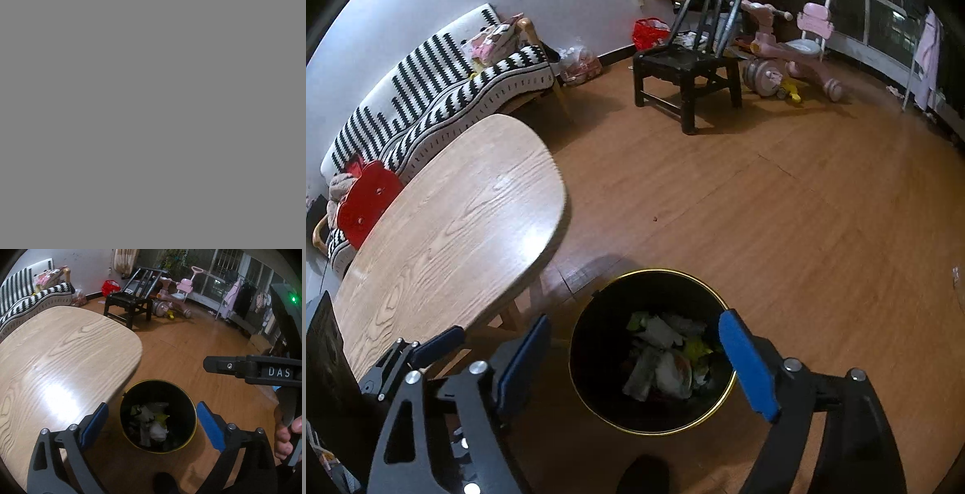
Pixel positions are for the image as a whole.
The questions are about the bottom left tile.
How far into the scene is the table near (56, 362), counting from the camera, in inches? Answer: The distance between the lens and the table near (56, 362) is 5.7 inches.
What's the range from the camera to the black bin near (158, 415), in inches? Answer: The black bin near (158, 415) appears at a camera distance of 19.8 inches.
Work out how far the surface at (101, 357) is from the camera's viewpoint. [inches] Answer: The camera's distance to the surface at (101, 357) comes out to 6.7 inches.
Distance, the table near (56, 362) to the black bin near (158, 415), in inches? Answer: The 3D distance between the table near (56, 362) and the black bin near (158, 415) comes to 18.1 inches.
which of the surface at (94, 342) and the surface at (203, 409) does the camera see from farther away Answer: When the surface at (94, 342) and the surface at (203, 409) are compared by camera distance, the farther is the surface at (94, 342).
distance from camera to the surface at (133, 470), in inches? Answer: The picture puts the surface at (133, 470) at a depth of 15.0 inches.
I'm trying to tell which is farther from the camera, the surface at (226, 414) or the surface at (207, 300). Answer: Between the surface at (226, 414) and the surface at (207, 300), the greater distance from the camera belongs to the surface at (207, 300).
